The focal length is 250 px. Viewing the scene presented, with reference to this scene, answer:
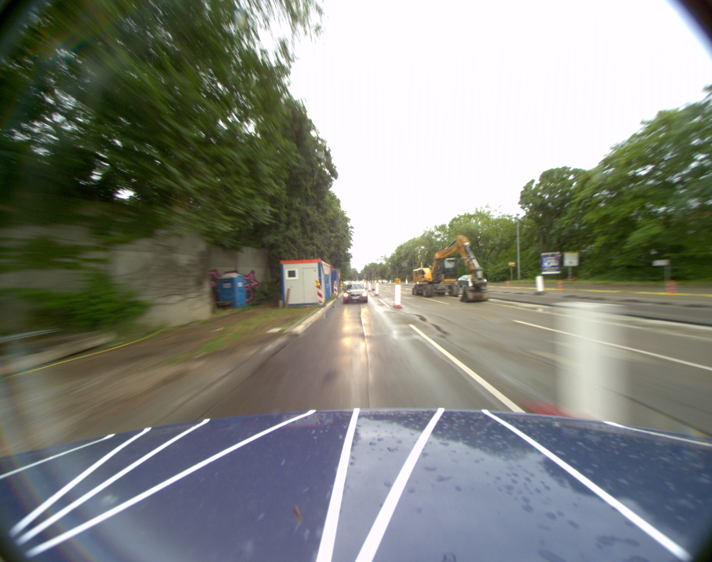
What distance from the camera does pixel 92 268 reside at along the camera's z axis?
25.2 ft

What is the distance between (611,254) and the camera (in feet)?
82.4

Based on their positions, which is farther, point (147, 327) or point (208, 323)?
point (208, 323)

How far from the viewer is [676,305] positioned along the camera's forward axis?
10.2 m

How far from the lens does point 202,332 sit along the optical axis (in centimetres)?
875

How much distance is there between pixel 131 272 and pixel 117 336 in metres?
2.11

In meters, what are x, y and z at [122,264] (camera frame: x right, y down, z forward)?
(-7.57, -0.62, 8.07)

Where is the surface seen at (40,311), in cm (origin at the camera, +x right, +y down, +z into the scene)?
(-779, 68, 615)

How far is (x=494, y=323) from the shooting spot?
8804mm

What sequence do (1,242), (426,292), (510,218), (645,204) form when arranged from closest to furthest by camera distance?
(1,242) → (426,292) → (645,204) → (510,218)

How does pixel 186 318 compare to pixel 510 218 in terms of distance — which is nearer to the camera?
pixel 186 318

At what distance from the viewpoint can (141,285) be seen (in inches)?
330

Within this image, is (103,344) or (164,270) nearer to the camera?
(103,344)

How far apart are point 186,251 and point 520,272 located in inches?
1608

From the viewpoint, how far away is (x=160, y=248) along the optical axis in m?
8.84

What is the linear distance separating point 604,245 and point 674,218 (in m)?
7.31

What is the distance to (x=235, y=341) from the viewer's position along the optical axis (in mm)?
7211

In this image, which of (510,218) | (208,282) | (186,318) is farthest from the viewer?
(510,218)

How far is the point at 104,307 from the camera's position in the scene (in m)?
7.41

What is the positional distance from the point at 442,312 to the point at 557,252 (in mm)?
28451

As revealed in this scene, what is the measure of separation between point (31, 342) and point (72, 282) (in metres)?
2.26

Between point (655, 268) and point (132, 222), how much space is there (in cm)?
3706

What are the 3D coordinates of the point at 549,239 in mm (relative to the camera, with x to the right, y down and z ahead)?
(26928, -6149, 35051)
